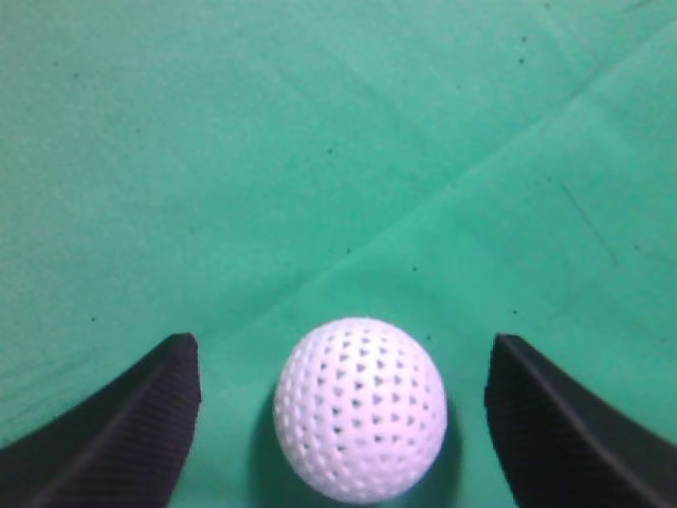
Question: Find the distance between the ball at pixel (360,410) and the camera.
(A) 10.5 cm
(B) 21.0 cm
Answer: A

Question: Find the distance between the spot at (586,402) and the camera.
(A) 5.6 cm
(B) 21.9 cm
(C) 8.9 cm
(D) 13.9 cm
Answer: C

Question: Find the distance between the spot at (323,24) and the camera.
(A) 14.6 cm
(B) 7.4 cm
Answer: A

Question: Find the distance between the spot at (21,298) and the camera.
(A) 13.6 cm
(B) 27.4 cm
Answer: A

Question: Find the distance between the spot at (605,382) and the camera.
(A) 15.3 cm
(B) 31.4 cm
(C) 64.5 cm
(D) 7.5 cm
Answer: A

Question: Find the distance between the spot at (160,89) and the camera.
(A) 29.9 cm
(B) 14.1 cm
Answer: B

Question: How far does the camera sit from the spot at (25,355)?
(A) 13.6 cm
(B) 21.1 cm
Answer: A

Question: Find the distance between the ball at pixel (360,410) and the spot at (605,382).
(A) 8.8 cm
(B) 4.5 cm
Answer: A

